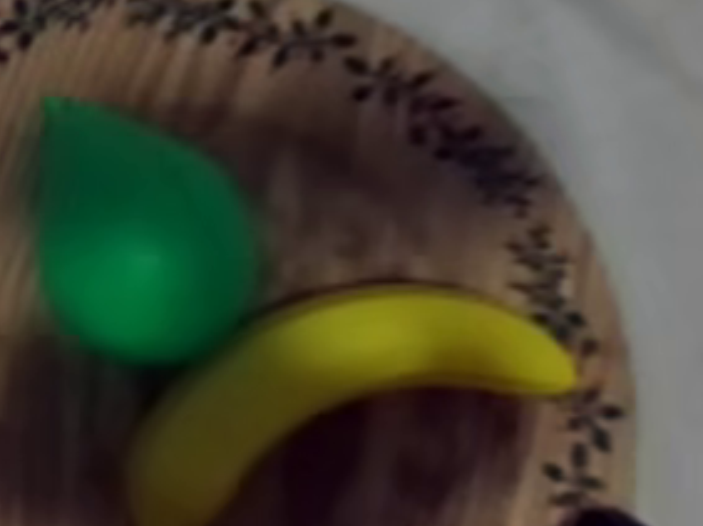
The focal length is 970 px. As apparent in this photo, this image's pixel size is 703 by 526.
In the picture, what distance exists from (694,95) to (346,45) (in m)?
0.13

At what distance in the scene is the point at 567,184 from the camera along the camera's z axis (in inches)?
12.92

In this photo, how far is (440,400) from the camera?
30.4 cm

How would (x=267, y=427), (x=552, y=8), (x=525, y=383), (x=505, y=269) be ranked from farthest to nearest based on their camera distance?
(x=552, y=8) → (x=505, y=269) → (x=525, y=383) → (x=267, y=427)

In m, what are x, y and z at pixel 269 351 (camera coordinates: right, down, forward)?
(-0.023, 0.025, 0.268)

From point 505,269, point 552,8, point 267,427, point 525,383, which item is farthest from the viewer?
point 552,8

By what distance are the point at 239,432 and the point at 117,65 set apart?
4.94 inches

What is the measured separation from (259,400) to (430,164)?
0.10m

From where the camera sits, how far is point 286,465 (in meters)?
0.29

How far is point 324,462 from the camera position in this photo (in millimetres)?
296

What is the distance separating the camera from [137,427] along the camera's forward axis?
0.945 feet

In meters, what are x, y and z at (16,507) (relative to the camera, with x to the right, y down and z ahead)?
(-0.103, 0.074, 0.277)

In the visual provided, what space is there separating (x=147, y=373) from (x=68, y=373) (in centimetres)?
2.5

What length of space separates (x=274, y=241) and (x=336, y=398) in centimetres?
6.0

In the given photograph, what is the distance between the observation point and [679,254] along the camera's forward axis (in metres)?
0.33

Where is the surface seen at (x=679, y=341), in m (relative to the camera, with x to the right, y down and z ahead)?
(0.116, 0.026, 0.327)

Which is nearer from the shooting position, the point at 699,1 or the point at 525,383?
the point at 525,383

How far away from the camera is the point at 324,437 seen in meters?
0.30

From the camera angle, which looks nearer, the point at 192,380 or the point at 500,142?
the point at 192,380

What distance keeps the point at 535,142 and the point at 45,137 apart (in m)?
0.16

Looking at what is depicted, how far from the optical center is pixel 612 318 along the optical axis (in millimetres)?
312

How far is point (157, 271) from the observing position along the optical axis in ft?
0.80

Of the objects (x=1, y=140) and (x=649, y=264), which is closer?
(x=1, y=140)
